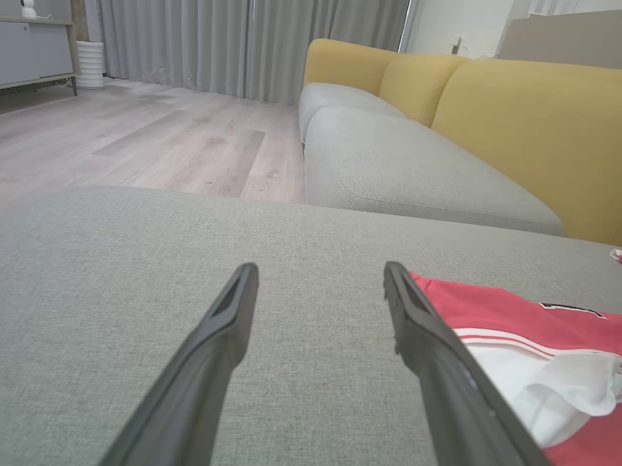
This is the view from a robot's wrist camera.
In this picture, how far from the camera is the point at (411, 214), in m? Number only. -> 0.650
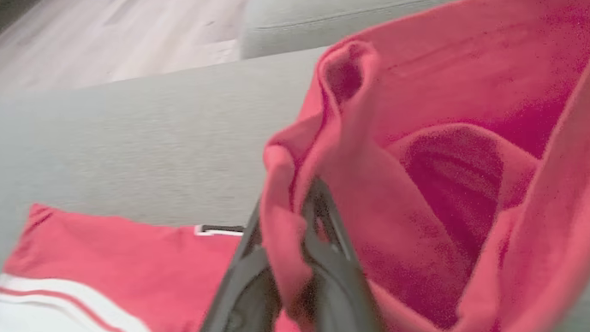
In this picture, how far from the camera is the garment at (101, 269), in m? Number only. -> 0.252
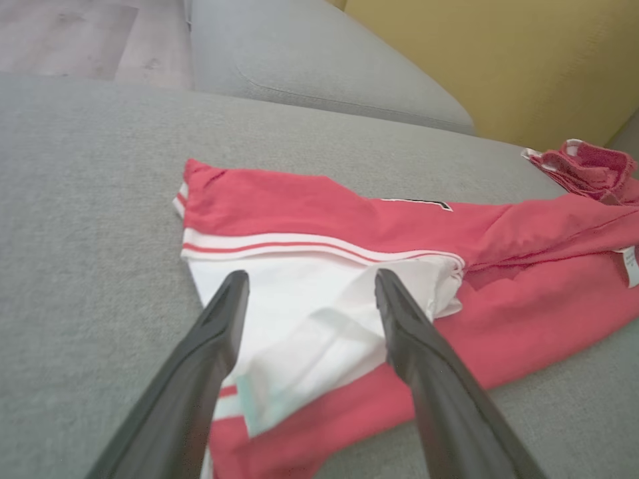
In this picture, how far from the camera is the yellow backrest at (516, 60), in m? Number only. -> 0.700
